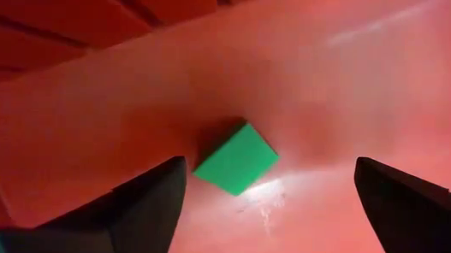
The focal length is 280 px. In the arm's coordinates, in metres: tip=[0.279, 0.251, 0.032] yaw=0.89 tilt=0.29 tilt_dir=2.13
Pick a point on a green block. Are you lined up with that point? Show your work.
Green block: at (245, 157)
Spot straight below the gripper: (263, 157)
Error right in the picture ≈ -0.009 m
Error up in the picture ≈ -0.001 m
Picture right, in the arm's axes = (cos(yaw), sin(yaw)) = (cos(0.89), sin(0.89)) = (0.629, 0.777)
Picture up, in the arm's axes = (-sin(yaw), cos(yaw)) = (-0.777, 0.629)
Move = error right × picture right + error up × picture up = -0.009 × (0.629, 0.777) + (-0.001) × (-0.777, 0.629) = (-0.005, -0.008) m
Goal = tip + move = (0.279, 0.251) + (-0.005, -0.008) = (0.274, 0.243) m
Distance to move = √((-0.005)² + (-0.008)²) = 0.009 m
Lined up (within 0.02 m)? 0.009 < 0.02, so yes
